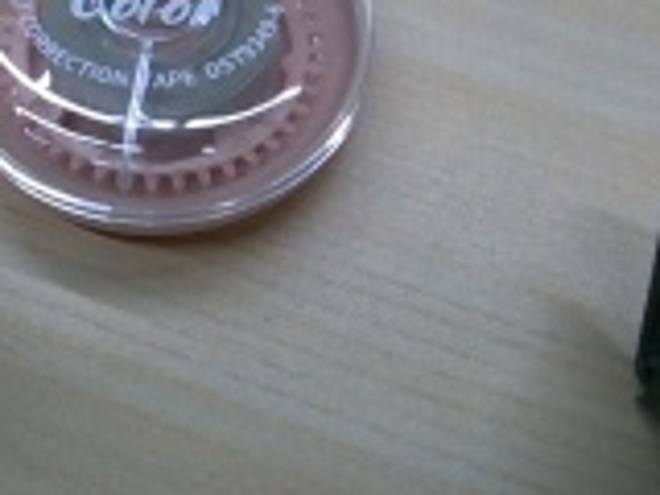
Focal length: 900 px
> Estimate the camera's range to the pink tape roller at pixel (x=162, y=14). Roughly is fine.
Close to 100 mm.
> How far back from the lens is pixel (x=76, y=336)? Roughly is fine.
It's roughly 101 mm from the lens.
> If I'm looking through this camera, how far away is pixel (x=558, y=55)? Roughly is fine.
That's 126 mm.
> Camera-to-pixel (x=319, y=332) range? Roughly is fine.
About 106 mm.
> Camera-to-pixel (x=451, y=327) range? Roughly is fine.
Estimated at 109 mm.
